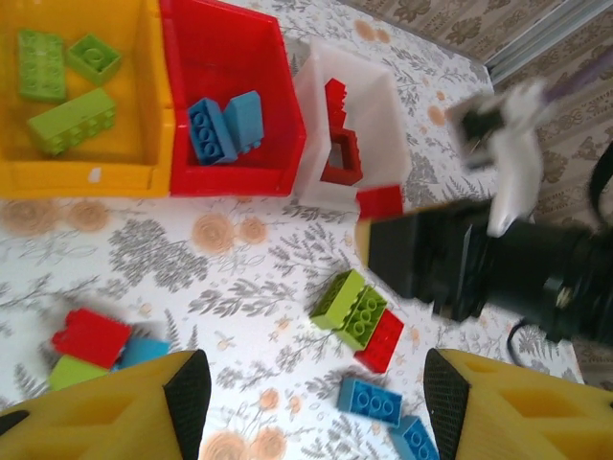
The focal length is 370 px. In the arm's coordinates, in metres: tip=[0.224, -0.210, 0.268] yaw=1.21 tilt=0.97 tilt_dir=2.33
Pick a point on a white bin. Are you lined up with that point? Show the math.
White bin: at (369, 105)
Going straight down, the gripper lands at: (146, 379)
Error right in the picture ≈ 0.215 m
Error up in the picture ≈ 0.325 m
Picture right, in the arm's axes = (cos(yaw), sin(yaw)) = (cos(1.21), sin(1.21)) = (0.353, 0.936)
Picture up, in the arm's axes = (-sin(yaw), cos(yaw)) = (-0.936, 0.353)
Move = error right × picture right + error up × picture up = 0.215 × (0.353, 0.936) + 0.325 × (-0.936, 0.353) = (-0.228, 0.316) m
Target = tip + move = (0.224, -0.210) + (-0.228, 0.316) = (-0.004, 0.106) m
Distance to move = √((-0.228)² + 0.316²) = 0.390 m
Lined up (within 0.02 m)? 0.390 ≥ 0.02, so no
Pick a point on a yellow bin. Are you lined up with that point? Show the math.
Yellow bin: at (86, 179)
Going straight down, the gripper lands at: (146, 379)
Error right in the picture ≈ -0.069 m
Error up in the picture ≈ 0.141 m
Picture right, in the arm's axes = (cos(yaw), sin(yaw)) = (cos(1.21), sin(1.21)) = (0.353, 0.936)
Picture up, in the arm's axes = (-sin(yaw), cos(yaw)) = (-0.936, 0.353)
Move = error right × picture right + error up × picture up = -0.069 × (0.353, 0.936) + 0.141 × (-0.936, 0.353) = (-0.156, -0.015) m
Target = tip + move = (0.224, -0.210) + (-0.156, -0.015) = (0.068, -0.225) m
Distance to move = √((-0.156)² + (-0.015)²) = 0.157 m
Lined up (within 0.02 m)? 0.157 ≥ 0.02, so no
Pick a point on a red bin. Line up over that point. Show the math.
Red bin: at (230, 180)
Going straight down, the gripper lands at: (146, 379)
Error right in the picture ≈ 0.042 m
Error up in the picture ≈ 0.169 m
Picture right, in the arm's axes = (cos(yaw), sin(yaw)) = (cos(1.21), sin(1.21)) = (0.353, 0.936)
Picture up, in the arm's axes = (-sin(yaw), cos(yaw)) = (-0.936, 0.353)
Move = error right × picture right + error up × picture up = 0.042 × (0.353, 0.936) + 0.169 × (-0.936, 0.353) = (-0.143, 0.099) m
Target = tip + move = (0.224, -0.210) + (-0.143, 0.099) = (0.081, -0.111) m
Distance to move = √((-0.143)² + 0.099²) = 0.174 m
Lined up before the move (within 0.02 m)? 0.174 ≥ 0.02, so no
